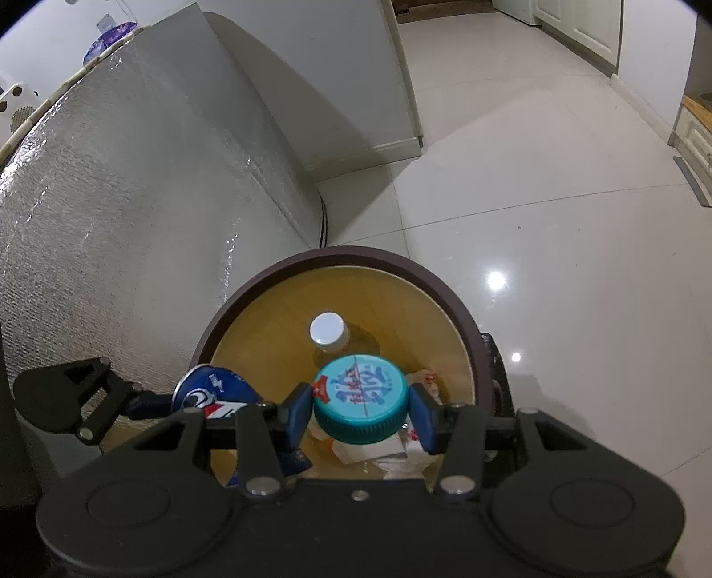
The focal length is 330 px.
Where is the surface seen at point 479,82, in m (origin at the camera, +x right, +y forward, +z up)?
(0.506, 1.134, 0.989)

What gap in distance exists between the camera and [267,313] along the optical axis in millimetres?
307

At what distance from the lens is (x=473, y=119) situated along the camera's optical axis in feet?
3.373

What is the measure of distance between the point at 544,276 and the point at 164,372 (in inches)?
31.67

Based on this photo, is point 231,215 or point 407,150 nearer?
point 231,215

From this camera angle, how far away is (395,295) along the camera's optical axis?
0.940ft

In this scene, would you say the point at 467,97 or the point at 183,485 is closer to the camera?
the point at 183,485

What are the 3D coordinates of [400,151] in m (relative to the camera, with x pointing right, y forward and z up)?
(0.122, 0.995, 0.516)

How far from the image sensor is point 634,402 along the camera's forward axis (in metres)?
0.545

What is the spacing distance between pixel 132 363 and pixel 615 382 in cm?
87.8

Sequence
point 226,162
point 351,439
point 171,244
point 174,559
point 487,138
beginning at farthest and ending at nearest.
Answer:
1. point 487,138
2. point 226,162
3. point 171,244
4. point 351,439
5. point 174,559

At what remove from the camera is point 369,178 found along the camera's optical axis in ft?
3.354

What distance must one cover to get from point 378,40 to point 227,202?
60.0cm

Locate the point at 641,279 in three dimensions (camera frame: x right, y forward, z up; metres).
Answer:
(0.732, 0.640, 0.078)

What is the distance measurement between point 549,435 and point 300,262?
0.246 metres

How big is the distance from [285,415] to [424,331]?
218 millimetres

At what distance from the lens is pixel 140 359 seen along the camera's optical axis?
0.991 ft

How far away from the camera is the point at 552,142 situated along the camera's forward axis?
89.3 centimetres

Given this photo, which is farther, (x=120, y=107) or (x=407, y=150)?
(x=407, y=150)

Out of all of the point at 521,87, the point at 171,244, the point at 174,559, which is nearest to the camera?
the point at 174,559

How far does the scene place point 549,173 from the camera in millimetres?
848

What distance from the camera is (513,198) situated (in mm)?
846

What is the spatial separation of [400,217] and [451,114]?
548 millimetres
